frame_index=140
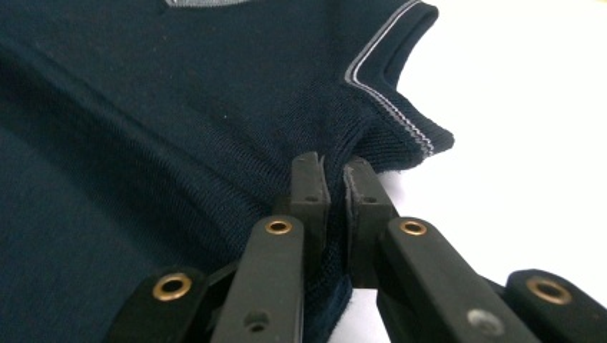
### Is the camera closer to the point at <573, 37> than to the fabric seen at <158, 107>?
nope

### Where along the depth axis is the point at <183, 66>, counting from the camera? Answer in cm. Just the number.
18.9

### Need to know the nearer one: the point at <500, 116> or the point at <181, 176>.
point at <181, 176>

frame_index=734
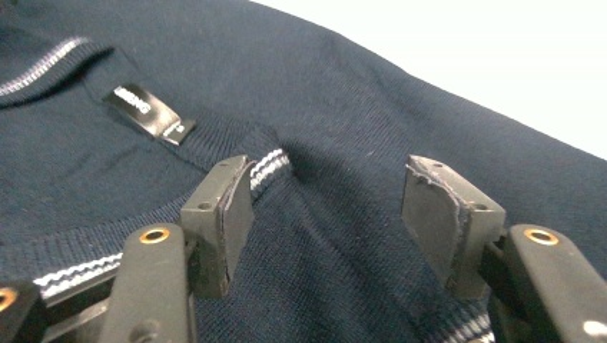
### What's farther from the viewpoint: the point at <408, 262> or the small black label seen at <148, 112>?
small black label seen at <148, 112>

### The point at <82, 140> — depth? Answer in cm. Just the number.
16.0

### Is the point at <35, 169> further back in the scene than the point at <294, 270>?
yep

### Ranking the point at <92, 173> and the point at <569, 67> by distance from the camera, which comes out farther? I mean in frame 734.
point at <569, 67>

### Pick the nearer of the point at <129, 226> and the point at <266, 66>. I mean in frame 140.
point at <129, 226>

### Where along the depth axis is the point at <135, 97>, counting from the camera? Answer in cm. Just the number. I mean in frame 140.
17.0

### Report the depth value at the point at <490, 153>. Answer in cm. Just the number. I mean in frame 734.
14.8

